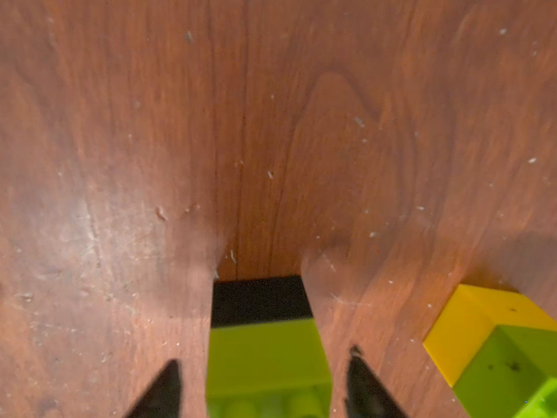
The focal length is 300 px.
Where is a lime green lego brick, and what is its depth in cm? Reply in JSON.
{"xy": [537, 390], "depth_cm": 8.5}
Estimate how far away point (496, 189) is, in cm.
9.8
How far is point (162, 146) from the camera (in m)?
0.081
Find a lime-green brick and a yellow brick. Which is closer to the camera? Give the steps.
Lime-green brick: pixel (268, 382), depth ≈ 7.2 cm
Yellow brick: pixel (479, 309), depth ≈ 10.7 cm
Depths: 7.2 < 10.7
Closer: lime-green brick
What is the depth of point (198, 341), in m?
0.113
